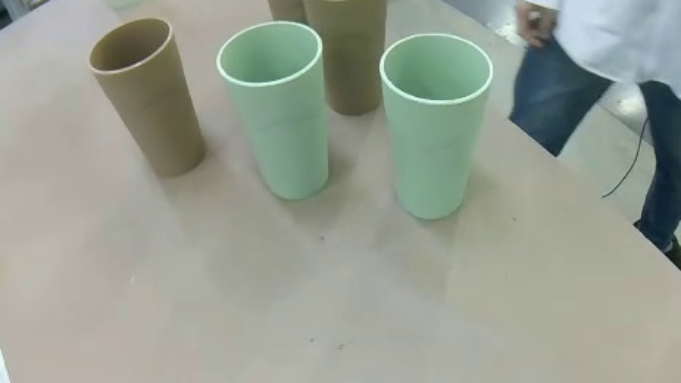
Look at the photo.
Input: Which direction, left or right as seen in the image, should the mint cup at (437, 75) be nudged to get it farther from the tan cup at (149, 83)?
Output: right
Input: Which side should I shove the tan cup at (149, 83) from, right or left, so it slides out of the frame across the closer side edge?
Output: right
